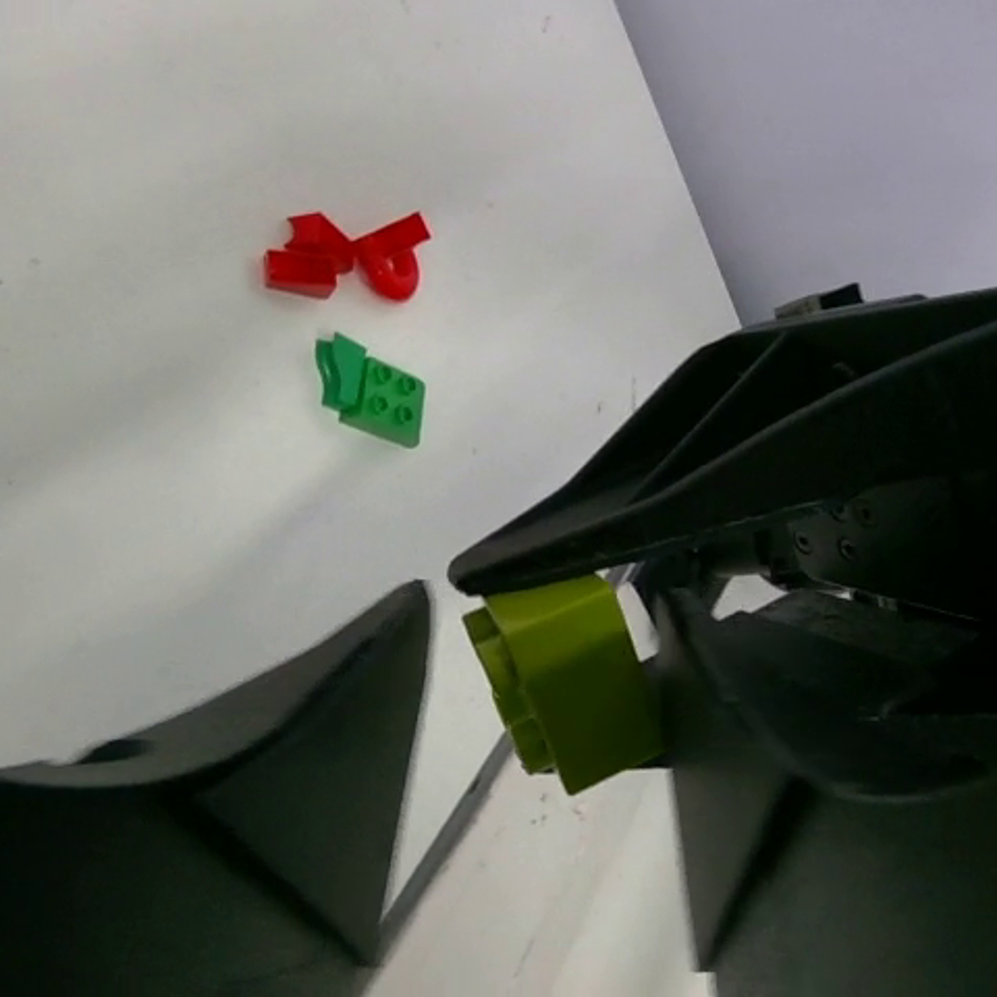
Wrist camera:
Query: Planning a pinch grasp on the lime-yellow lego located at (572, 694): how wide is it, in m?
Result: 0.024 m
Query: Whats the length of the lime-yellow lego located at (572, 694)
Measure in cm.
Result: 3.4 cm
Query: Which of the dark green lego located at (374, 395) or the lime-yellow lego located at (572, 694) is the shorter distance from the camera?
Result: the lime-yellow lego
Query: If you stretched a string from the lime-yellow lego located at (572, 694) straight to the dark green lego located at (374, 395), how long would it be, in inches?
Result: 11.5 in
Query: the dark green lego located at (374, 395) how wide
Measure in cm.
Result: 3.4 cm
